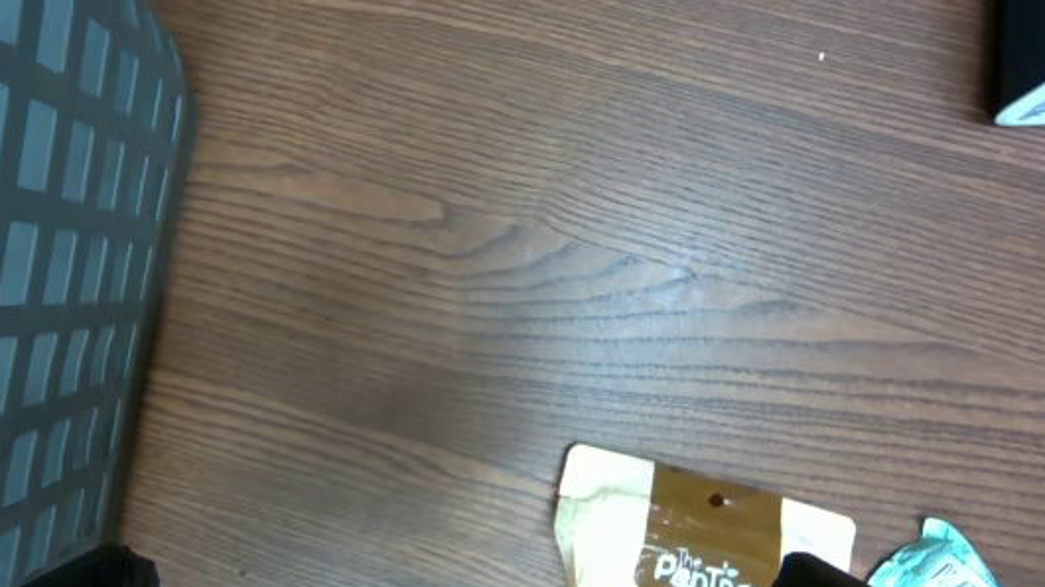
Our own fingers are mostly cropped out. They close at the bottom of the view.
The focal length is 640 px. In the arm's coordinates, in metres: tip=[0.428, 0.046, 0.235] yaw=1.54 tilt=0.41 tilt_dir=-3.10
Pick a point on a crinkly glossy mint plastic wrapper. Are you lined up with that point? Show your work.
Crinkly glossy mint plastic wrapper: at (935, 574)
Going straight down, the gripper lands at: (466, 398)
Offset right in the image ≈ 0.240 m
Offset up in the image ≈ -0.085 m
Image right, in the arm's axes = (cos(yaw), sin(yaw)) = (cos(1.54), sin(1.54)) = (0.031, 1.000)
Image up, in the arm's axes = (-sin(yaw), cos(yaw)) = (-1.000, 0.031)
Move = offset right · image right + offset up · image up = 0.240 · (0.031, 1.000) + (-0.085) · (-1.000, 0.031) = (0.092, 0.237) m
Target = tip + move = (0.428, 0.046) + (0.092, 0.237) = (0.520, 0.283) m
Length of the move = √(0.092² + 0.237²) = 0.254 m
Lined up (within 0.02 m)? 0.254 ≥ 0.02, so no
